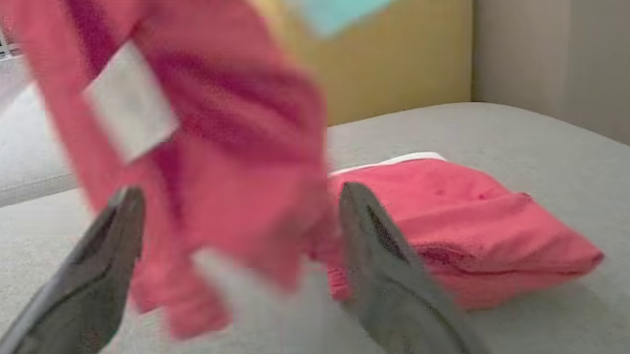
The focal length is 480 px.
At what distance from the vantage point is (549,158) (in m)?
0.466

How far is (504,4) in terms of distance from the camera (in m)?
0.658

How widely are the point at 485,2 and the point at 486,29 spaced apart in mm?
39

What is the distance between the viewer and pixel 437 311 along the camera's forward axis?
0.080 m

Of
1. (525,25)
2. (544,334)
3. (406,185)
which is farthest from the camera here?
(525,25)

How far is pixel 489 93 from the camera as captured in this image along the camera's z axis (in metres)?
0.743

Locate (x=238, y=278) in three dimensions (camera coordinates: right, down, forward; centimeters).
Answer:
(-5.3, 6.9, 34.0)

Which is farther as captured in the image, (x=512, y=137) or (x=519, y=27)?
(x=519, y=27)

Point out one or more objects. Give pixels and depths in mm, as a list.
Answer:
- folded red cloth [467,227]: 308 mm

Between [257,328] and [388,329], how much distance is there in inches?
9.23

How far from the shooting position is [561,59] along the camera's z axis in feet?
1.989

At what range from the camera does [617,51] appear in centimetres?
60.9

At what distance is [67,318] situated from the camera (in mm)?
72

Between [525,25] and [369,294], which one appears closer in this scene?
[369,294]

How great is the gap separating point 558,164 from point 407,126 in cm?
15.4

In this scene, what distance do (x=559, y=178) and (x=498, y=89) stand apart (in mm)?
324

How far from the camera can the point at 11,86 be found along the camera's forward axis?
9.248 feet

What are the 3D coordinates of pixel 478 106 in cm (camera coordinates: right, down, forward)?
(19.1, -8.5, 60.5)
